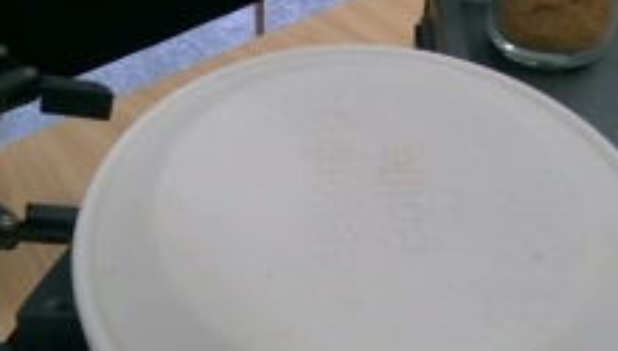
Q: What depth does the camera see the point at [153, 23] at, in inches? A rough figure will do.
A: 50 inches.
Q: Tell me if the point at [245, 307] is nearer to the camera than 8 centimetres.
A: Yes.
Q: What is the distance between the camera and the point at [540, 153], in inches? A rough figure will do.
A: 3 inches.
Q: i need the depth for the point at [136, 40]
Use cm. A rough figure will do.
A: 126 centimetres.
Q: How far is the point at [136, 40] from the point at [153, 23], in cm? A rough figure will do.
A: 5 centimetres.
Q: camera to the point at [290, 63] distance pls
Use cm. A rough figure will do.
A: 9 centimetres.
